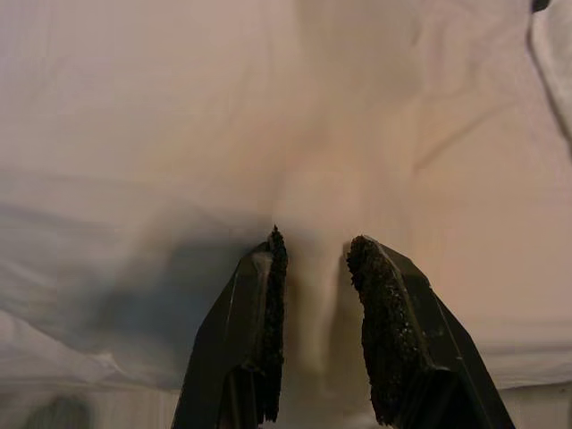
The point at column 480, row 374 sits 7 cm from the camera.
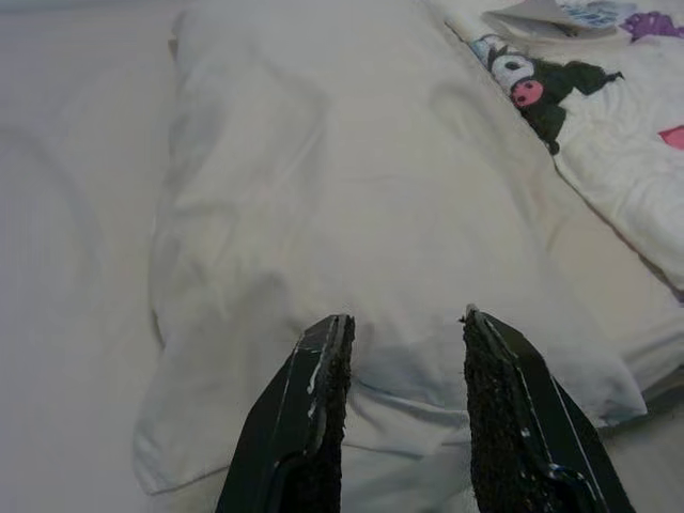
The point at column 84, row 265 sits 43 cm from the camera.
